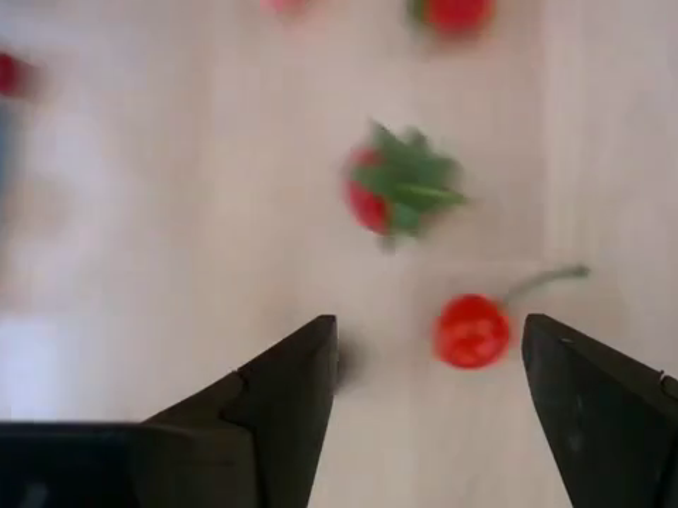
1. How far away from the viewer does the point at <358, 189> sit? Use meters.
approx. 0.149 m
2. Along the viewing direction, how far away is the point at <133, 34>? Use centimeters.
approx. 23.2 cm
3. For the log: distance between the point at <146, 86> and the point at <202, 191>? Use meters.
approx. 0.063 m
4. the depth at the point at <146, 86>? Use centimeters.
approx. 22.8 cm
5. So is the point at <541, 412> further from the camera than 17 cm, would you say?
no
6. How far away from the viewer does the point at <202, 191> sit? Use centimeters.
approx. 21.2 cm
